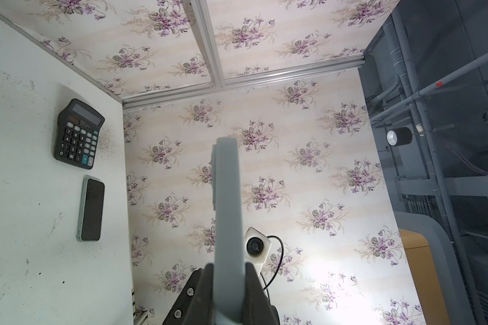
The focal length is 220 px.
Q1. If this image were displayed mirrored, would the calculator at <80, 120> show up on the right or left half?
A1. right

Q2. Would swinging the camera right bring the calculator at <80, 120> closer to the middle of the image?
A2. no

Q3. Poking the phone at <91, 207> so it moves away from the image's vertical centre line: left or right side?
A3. right

